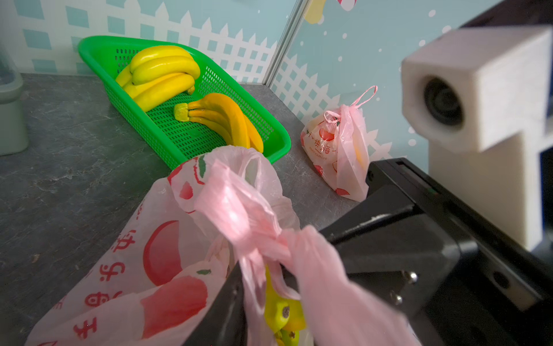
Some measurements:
For a straight-on approach to the yellow banana seen at <166, 65>, what lateral and vertical repositioning does the gripper need first (inches)? Number only. Positive means right and up.
(-9.0, 3.3)
How much left-right adjustment before the fingers are lined up with the green basket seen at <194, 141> (inches)? Number only. Use signs: + is right.
-7.4
How far must I push the gripper forward so the fingertips line up with the green basket (inches)? Number only.
13.8
